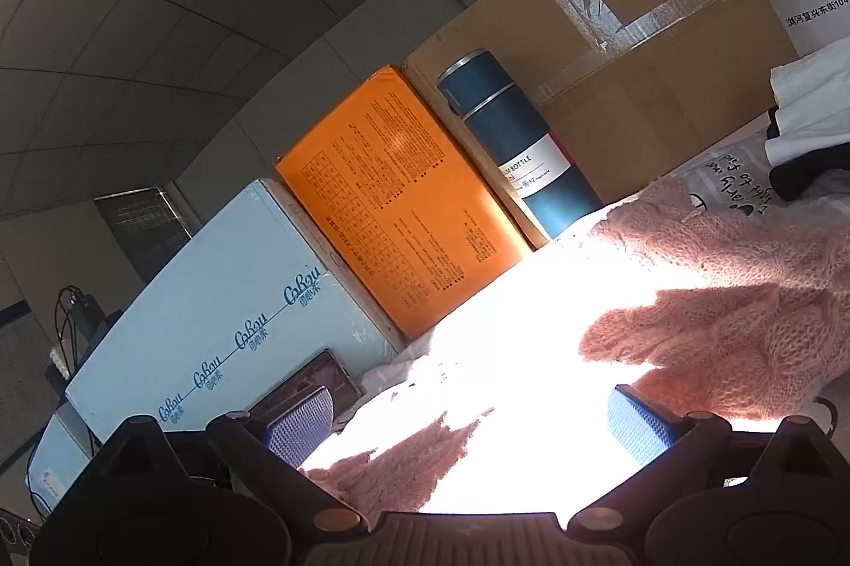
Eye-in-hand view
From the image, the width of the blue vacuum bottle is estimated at 2.4 inches.
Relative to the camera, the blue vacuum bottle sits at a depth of 15.2 inches.
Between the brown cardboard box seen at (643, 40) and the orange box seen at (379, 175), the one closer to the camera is the brown cardboard box.
